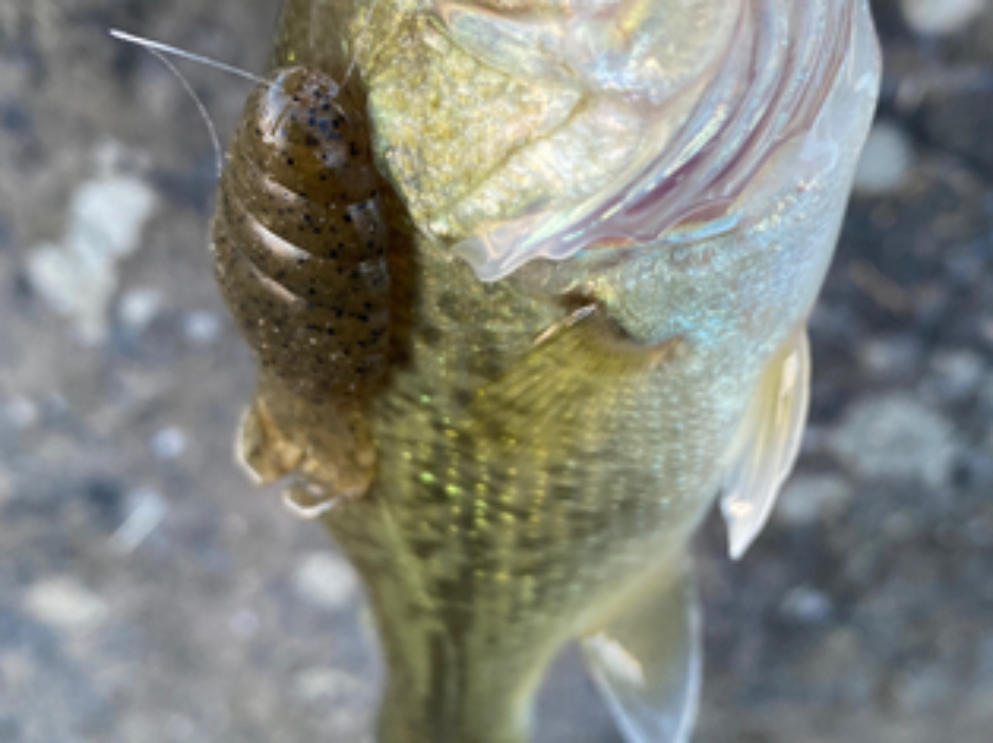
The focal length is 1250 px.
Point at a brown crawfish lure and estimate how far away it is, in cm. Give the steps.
Pixel: (308, 282)
Edge pixels: (295, 67), (317, 510)
Span in pixels = √((317 − 295)² + (510 − 67)²) = 444 px
True span ≈ 3.5 cm
Depth = focal length × true span / span in pixels = 1250 × 3.5 / 444 = 9.9 cm
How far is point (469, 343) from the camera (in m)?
0.104
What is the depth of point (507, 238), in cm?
9.3
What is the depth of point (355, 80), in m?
0.095
